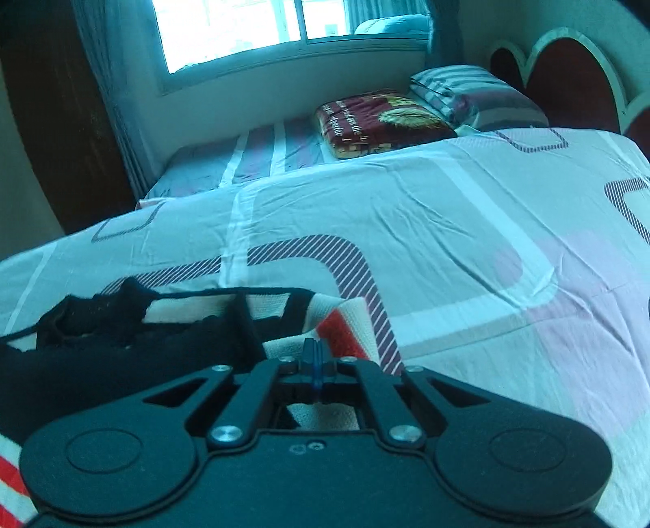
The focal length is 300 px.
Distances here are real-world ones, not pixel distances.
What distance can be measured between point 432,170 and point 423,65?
1685 mm

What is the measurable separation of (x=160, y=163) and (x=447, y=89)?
160.3 centimetres

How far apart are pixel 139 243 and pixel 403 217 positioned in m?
0.275

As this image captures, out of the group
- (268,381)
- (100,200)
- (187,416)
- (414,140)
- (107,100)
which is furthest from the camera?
(100,200)

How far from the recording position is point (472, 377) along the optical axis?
0.475 ft

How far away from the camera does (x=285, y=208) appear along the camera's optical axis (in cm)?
29.2

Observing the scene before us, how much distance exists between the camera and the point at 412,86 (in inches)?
52.57

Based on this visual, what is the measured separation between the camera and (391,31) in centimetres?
147.0

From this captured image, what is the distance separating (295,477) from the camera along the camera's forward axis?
1.81 inches

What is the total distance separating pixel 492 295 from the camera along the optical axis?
0.179 m

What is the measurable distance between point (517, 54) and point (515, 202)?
66.32 inches

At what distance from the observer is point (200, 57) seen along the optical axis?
1365 mm

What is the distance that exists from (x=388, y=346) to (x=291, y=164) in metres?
1.041

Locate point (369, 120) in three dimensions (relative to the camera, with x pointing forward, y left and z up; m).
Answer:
(1.035, -0.184, 0.603)

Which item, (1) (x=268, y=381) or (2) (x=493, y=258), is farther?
(2) (x=493, y=258)

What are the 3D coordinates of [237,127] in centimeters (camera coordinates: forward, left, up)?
(154.3, 48.4, 86.4)

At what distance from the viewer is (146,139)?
142.1 centimetres

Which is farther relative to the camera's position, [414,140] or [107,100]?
[107,100]

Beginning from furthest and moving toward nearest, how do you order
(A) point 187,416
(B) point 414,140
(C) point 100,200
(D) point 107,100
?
(C) point 100,200
(D) point 107,100
(B) point 414,140
(A) point 187,416

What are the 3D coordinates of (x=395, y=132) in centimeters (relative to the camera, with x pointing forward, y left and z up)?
(98.8, -26.7, 53.0)

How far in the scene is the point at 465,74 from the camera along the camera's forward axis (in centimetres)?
109.1

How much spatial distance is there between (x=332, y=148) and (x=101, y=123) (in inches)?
57.98

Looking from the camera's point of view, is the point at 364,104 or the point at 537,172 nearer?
the point at 537,172
